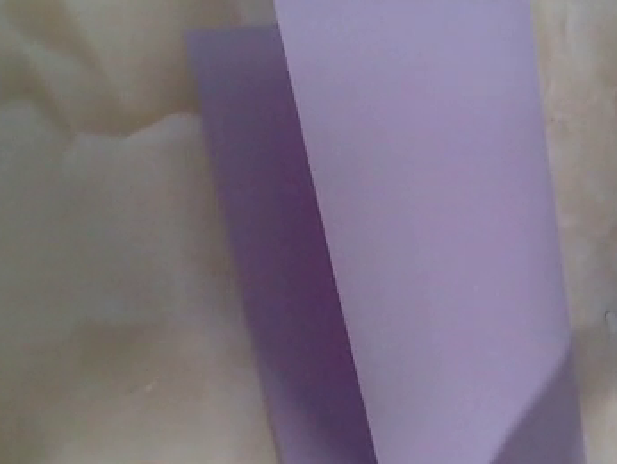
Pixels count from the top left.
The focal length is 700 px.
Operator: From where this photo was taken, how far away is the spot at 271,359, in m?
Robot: About 0.129 meters.
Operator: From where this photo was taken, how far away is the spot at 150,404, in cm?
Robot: About 11.4 centimeters.
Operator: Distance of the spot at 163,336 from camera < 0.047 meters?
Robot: No.
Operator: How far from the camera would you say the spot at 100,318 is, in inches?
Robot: About 4.3 inches.
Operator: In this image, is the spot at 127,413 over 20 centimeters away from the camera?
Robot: No.
